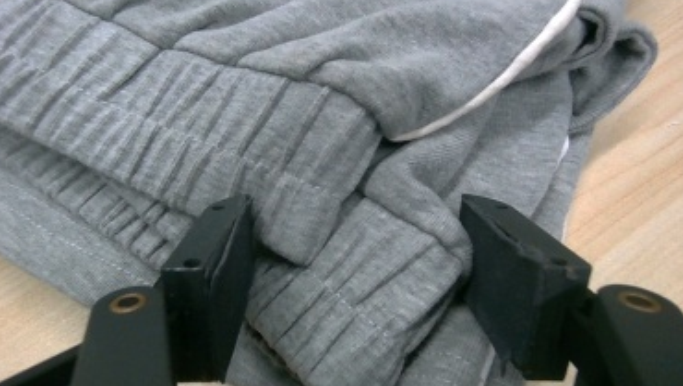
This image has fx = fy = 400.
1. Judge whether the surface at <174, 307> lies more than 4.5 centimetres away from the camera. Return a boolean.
true
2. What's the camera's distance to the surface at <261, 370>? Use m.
It's 0.083 metres away.
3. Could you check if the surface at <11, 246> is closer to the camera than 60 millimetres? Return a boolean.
false
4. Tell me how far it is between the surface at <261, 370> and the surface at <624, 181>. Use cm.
Roughly 11.7 centimetres in a straight line.
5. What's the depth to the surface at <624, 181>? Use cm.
I'd estimate 12.4 centimetres.
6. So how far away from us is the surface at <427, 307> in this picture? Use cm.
Roughly 7.6 centimetres.
